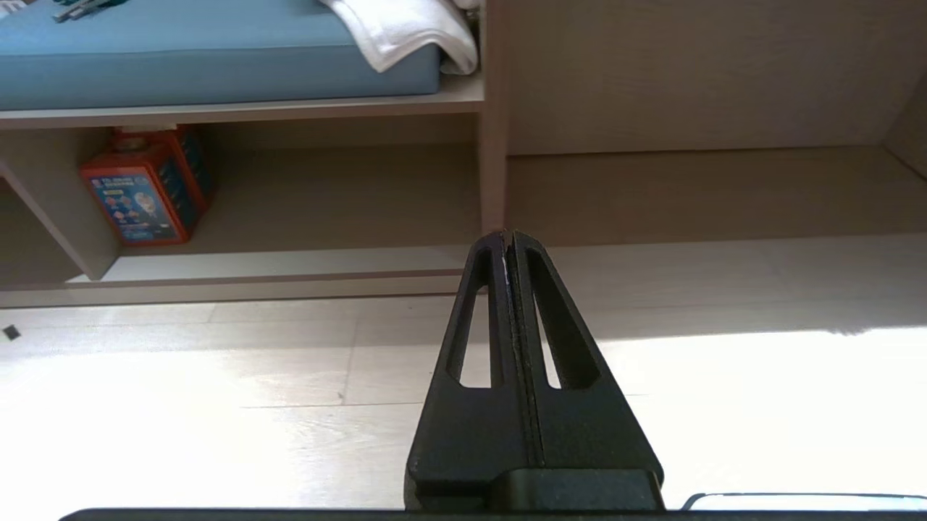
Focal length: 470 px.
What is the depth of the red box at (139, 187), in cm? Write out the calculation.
True size ~ 20.2 cm
Edge pixels: (120, 151), (168, 243)
Size in pixels = sqrt((168 - 120)**2 + (243 - 151)**2) = 104 px
Depth = focal length * true size / size in pixels = 470 * 20.2 / 104 = 91.3 cm
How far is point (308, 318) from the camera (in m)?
0.963
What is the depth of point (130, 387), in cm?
85.0
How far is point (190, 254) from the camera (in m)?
0.995
